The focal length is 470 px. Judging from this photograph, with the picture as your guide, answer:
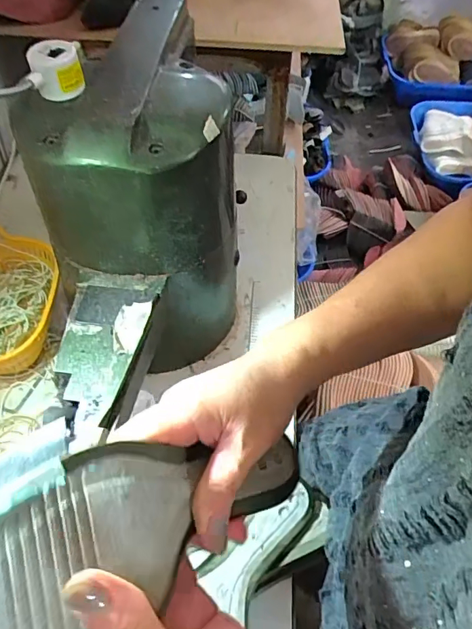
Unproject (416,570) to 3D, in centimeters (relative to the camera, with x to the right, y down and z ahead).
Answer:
(9.6, 13.7, 24.9)

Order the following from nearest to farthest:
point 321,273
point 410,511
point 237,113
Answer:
point 410,511, point 237,113, point 321,273

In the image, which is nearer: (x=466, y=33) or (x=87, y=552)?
(x=87, y=552)

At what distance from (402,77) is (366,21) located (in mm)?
367

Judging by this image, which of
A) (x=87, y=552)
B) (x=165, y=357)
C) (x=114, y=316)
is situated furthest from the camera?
(x=165, y=357)

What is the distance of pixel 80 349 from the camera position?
42.4cm

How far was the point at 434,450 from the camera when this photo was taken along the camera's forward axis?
220 mm

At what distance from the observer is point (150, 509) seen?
8.32 inches

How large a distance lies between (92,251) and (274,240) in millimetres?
412

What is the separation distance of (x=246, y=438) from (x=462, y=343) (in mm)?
118

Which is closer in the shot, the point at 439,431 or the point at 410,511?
the point at 439,431

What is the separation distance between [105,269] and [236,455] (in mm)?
290

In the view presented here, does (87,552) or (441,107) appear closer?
(87,552)

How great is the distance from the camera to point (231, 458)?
0.25 metres

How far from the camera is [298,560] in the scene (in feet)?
1.51

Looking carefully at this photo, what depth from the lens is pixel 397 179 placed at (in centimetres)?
174.4

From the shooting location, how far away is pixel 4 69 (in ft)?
2.71

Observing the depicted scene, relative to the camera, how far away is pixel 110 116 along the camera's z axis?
1.251 feet

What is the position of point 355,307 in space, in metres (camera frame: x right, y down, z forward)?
(0.082, -0.005, 0.319)

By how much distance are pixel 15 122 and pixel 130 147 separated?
10.7 cm

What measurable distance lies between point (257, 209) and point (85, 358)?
514mm

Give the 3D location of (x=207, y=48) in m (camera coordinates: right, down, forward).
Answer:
(-0.046, -0.431, 0.755)

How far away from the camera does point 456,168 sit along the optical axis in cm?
177.5
